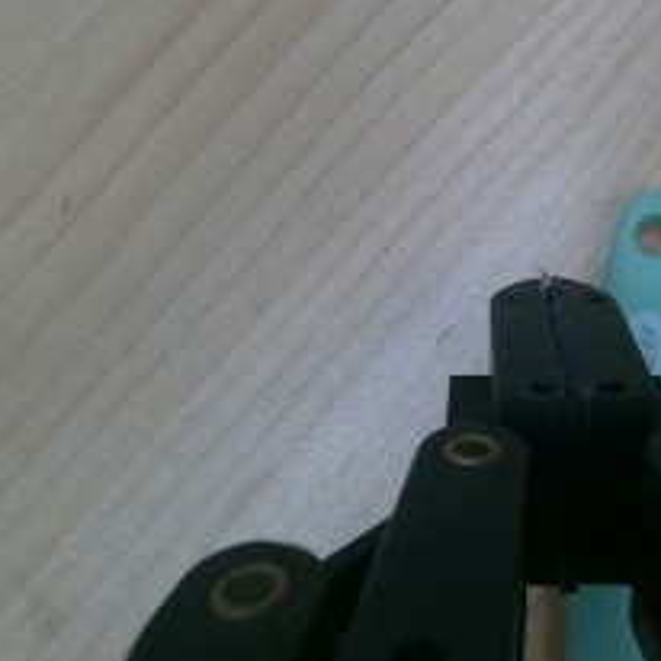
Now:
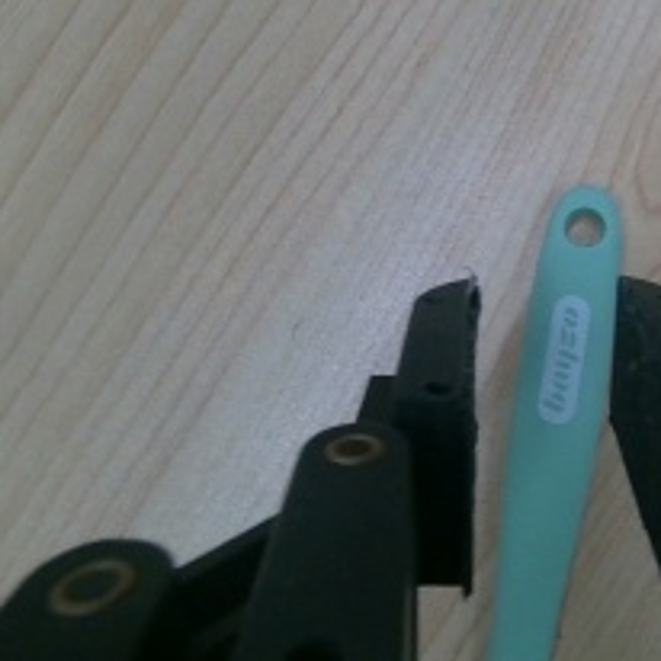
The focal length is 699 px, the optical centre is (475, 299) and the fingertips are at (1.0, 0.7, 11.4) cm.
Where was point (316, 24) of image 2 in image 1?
[508, 7]
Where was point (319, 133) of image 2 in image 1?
[500, 120]
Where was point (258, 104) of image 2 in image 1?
[433, 82]
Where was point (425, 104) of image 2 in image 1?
[622, 105]
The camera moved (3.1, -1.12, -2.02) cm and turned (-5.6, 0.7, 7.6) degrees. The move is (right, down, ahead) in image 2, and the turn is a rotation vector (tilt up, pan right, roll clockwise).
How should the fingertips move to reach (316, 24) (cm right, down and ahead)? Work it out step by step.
In image 1: (508, 7)
Lens distortion: small
Corrected for the turn = (508, 7) rotated by (5.6, -0.7, -7.6) degrees = (455, -78)
Shift in x = 455 - 316 = 139 px
Pixels from centre = 455 - 475 = -20 px
Depth = (focal length * move right - pixels from centre * move ahead) / shift = (699 * 3.1 - (-20) * (-2.02)) / 139 = (2166.9 - 40.4) / 139 = 2126.5 / 139 = 15.3 cm
Right of the camera = (x - centre x) * depth / focal length = (316 - 475) * 15.3 / 699 = -3.5 cm
Down from the camera = (y - centre y) * depth / focal length = (24 - 299) * 15.3 / 699 = -6.0 cm
From the fingertips = (right, down, depth) - fingertips = (-3.5, -6.0, 15.3) - (1.0, 0.7, 11.4) = (-4.5, -6.7, 3.9) cm
Is that point where the fingertips would close? no
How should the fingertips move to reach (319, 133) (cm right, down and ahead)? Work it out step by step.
In image 1: (500, 120)
Lens distortion: small
Corrected for the turn = (500, 120) rotated by (5.6, -0.7, -7.6) degrees = (463, 44)
Shift in x = 463 - 319 = 144 px
Pixels from centre = 463 - 475 = -12 px
Depth = (focal length * move right - pixels from centre * move ahead) / shift = (699 * 3.1 - (-12) * (-2.02)) / 144 = (2166.9 - 24.24) / 144 = 2142.66 / 144 = 14.9 cm
Right of the camera = (x - centre x) * depth / focal length = (319 - 475) * 14.9 / 699 = -3.3 cm
Down from the camera = (y - centre y) * depth / focal length = (133 - 299) * 14.9 / 699 = -3.5 cm
From the fingertips = (right, down, depth) - fingertips = (-3.3, -3.5, 14.9) - (1.0, 0.7, 11.4) = (-4.3, -4.2, 3.5) cm
Is that point where the fingertips would close? no
